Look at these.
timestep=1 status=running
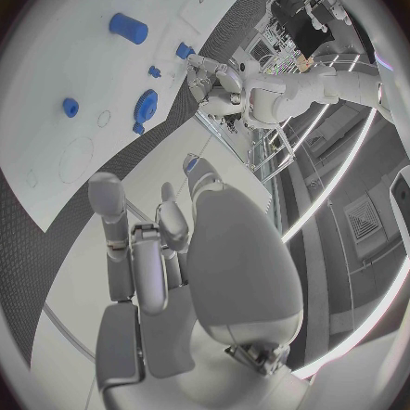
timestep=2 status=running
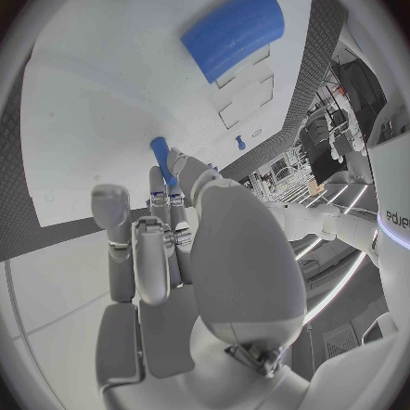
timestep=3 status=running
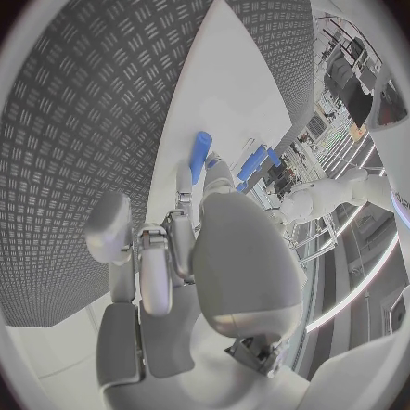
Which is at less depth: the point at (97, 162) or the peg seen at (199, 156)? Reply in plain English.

The point at (97, 162) is nearer.

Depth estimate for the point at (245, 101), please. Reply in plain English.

It's 109 mm away.

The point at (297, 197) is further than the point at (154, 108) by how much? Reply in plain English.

Estimated 290 mm.

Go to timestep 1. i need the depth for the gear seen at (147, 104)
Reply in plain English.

It's about 198 mm away.

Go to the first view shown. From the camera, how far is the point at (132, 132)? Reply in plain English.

241 mm from the camera.

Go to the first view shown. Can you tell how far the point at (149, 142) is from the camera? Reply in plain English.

The point at (149, 142) sits about 383 mm away.

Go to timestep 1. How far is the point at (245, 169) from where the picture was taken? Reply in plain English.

The depth is 1074 mm.

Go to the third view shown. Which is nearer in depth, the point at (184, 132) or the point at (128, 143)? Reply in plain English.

That would be the point at (128, 143).

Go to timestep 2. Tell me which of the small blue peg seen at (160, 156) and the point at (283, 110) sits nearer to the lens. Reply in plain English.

The small blue peg seen at (160, 156), I think.

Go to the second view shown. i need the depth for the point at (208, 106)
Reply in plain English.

Estimated at 113 mm.

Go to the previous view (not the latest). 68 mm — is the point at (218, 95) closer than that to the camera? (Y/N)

N

